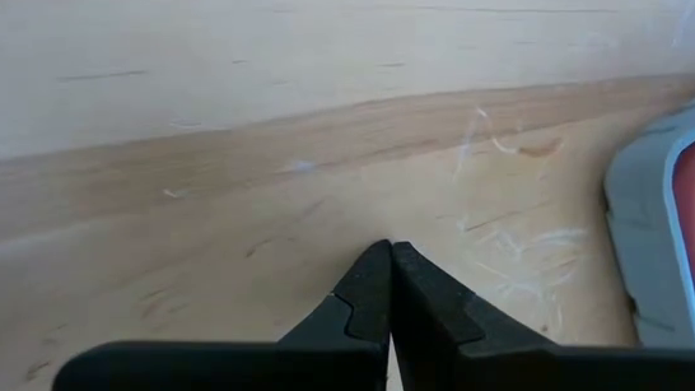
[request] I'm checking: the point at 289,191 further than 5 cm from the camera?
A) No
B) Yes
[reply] B)
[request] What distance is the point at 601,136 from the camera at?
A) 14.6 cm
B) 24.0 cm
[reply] A)
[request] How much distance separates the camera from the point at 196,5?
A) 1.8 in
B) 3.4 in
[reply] B)
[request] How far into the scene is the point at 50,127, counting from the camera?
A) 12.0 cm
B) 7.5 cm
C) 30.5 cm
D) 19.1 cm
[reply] B)
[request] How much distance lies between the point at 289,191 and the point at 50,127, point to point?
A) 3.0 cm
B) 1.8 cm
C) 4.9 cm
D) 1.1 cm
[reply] C)
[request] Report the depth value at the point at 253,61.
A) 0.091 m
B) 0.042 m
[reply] A)
